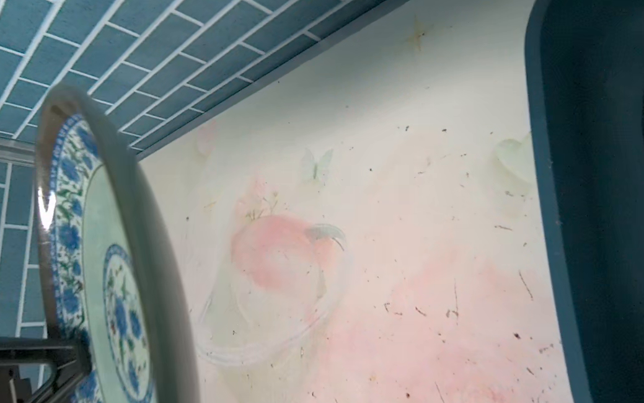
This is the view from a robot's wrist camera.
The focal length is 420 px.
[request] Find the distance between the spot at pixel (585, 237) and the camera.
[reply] 21.7cm.
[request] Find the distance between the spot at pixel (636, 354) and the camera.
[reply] 22.2cm.
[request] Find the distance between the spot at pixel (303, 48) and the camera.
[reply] 48.7cm.
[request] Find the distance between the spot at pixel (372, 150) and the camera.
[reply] 37.2cm.
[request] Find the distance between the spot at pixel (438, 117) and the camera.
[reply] 33.1cm.
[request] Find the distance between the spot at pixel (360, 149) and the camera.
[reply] 38.2cm.
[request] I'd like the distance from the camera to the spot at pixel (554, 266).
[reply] 20.1cm.
